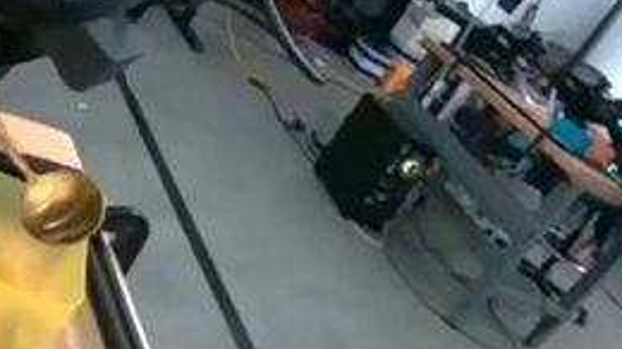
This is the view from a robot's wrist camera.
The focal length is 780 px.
What's the z-distance of the spot at pixel (x=108, y=118) from the camera in m?
3.2
Give the depth of the spot at pixel (x=601, y=204) relative to the camera. Answer in m.
3.6
How much distance lies between the spot at pixel (x=295, y=345) and the spot at pixel (x=601, y=204), point to point in m?
1.8
i need the depth for the spot at pixel (x=388, y=256)
Answer in m.
3.6
How far does the camera sit from the spot at pixel (x=295, y=345) in m?
2.5
